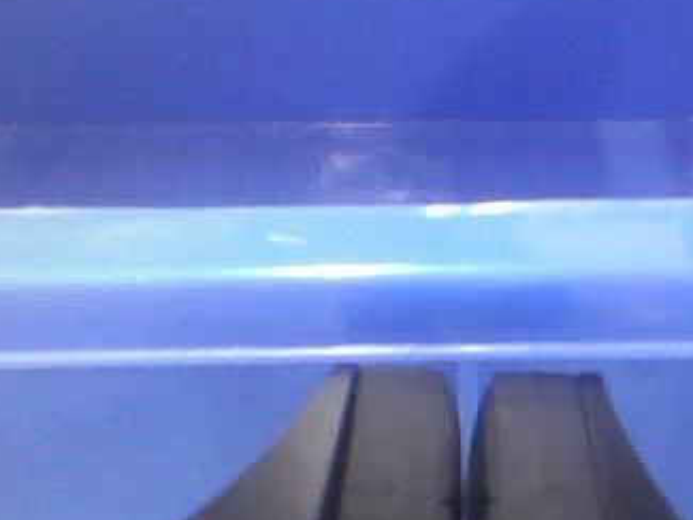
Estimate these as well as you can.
Report the depth value at the spot at pixel x=190, y=1. Round it. Use a full sentence.
Answer: The distance from the camera to the spot at pixel x=190, y=1 comes out to 0.46 m.
For this image, determine the depth of the spot at pixel x=621, y=252. Round it. Use a full sentence.
Answer: The camera sees the spot at pixel x=621, y=252 at a depth of 0.13 m.
how far behind the spot at pixel x=619, y=369, depth-wise, is the spot at pixel x=301, y=199? Round it. Use a full sentence.
Answer: The difference in camera distance, the spot at pixel x=301, y=199 minus the spot at pixel x=619, y=369, is 0.30 m.
